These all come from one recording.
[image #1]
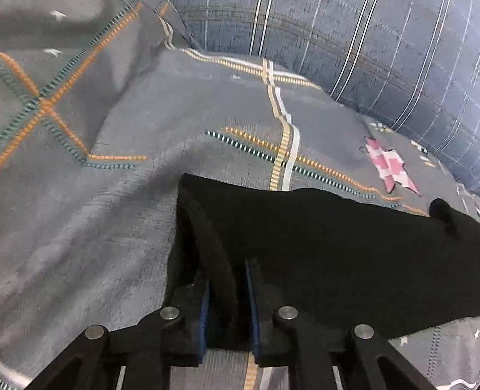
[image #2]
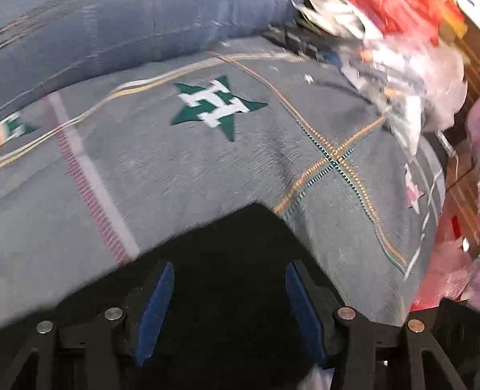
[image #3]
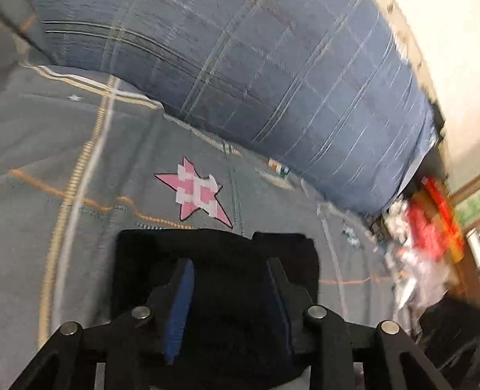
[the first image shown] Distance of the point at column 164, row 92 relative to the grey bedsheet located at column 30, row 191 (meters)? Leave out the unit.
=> 0.171
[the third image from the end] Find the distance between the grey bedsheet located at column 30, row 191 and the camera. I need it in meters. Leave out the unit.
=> 0.114
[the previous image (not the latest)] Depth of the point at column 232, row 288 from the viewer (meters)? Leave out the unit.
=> 0.157
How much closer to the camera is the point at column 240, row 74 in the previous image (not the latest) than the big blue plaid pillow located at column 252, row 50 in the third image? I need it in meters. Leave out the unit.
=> 0.057
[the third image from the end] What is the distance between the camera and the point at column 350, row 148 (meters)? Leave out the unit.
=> 0.268
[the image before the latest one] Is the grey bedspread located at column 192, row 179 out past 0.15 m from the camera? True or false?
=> true
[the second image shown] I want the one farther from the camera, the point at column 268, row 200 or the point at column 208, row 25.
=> point at column 208, row 25
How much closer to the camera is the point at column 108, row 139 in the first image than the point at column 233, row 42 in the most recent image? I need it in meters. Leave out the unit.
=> 0.146
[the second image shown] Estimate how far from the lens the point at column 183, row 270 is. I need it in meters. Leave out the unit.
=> 0.158
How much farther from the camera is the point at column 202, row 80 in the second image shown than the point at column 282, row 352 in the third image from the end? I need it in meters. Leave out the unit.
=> 0.202
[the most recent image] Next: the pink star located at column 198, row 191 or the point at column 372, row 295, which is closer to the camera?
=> pink star located at column 198, row 191
